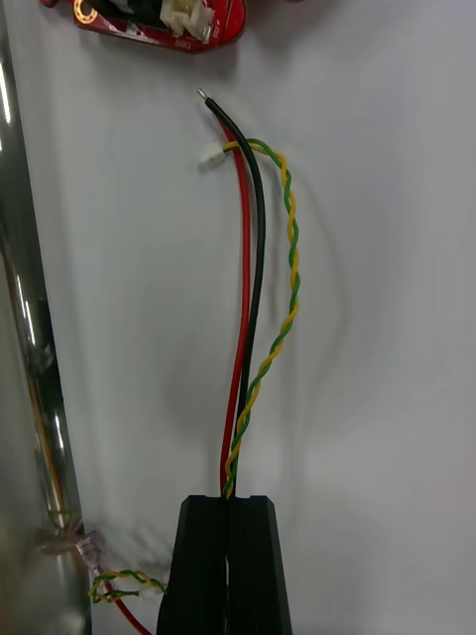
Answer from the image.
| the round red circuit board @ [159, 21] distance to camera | 0.079 m. |
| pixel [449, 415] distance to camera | 0.111 m. |
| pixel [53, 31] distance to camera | 0.093 m. |
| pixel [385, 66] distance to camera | 0.089 m. |
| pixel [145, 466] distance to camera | 0.126 m. |
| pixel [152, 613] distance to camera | 0.143 m. |
